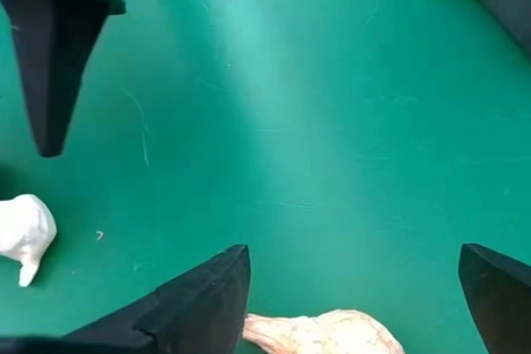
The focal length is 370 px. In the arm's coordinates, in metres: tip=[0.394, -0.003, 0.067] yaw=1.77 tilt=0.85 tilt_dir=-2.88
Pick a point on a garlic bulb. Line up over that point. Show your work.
Garlic bulb: pixel (336, 348)
Where the gripper would land: (351, 303)
Gap right in the picture ≈ -0.007 m
Gap up in the picture ≈ -0.019 m
Picture right, in the arm's axes = (cos(yaw), sin(yaw)) = (cos(1.77), sin(1.77)) = (-0.198, 0.980)
Picture up, in the arm's axes = (-sin(yaw), cos(yaw)) = (-0.980, -0.198)
Move = gap right × picture right + gap up × picture up = -0.007 × (-0.198, 0.980) + (-0.019) × (-0.980, -0.198) = (0.020, -0.003) m
Goal = tip + move = (0.394, -0.003) + (0.020, -0.003) = (0.414, -0.006) m
Distance to move = √(0.020² + (-0.003)²) = 0.02022 m
Lined up to begin with (within 0.02 m)? 0.02022 ≥ 0.02, so no
